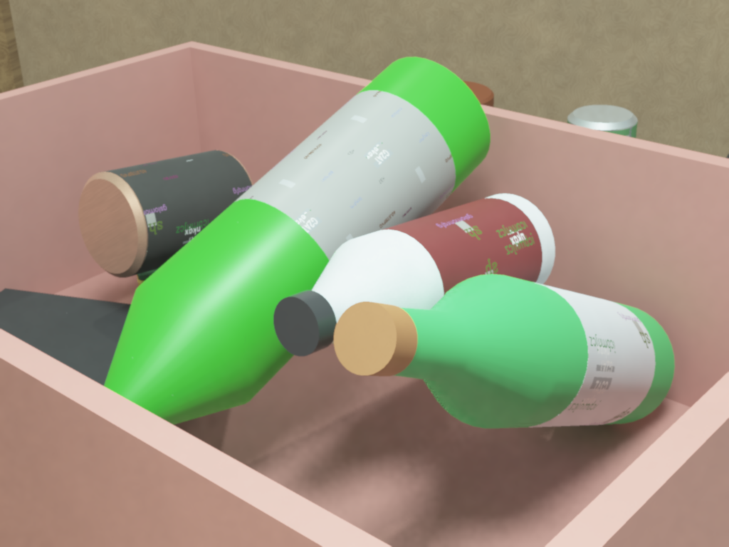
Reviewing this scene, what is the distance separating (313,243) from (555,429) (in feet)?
0.682

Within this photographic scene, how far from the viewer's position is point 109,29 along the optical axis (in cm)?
130.0

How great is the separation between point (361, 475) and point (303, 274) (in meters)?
0.137

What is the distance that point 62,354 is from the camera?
72.3 centimetres

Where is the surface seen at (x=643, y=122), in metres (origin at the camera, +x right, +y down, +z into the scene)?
(0.299, -0.162, 1.149)

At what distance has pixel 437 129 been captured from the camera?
0.651 m

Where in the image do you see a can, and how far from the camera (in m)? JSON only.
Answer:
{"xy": [156, 208], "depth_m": 0.718}

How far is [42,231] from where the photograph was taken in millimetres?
846

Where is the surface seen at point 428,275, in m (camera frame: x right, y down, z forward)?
(0.033, 0.001, 0.547)

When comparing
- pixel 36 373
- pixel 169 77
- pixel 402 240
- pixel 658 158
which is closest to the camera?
pixel 36 373

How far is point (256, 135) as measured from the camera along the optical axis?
0.890 metres

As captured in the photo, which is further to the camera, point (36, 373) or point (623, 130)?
point (623, 130)

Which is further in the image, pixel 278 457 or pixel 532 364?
pixel 278 457

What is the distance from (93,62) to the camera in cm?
132.7

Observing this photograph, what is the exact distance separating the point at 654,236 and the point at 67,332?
0.402 m

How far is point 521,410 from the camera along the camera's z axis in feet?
1.672

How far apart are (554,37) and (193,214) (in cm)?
55.2

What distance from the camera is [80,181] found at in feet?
2.823
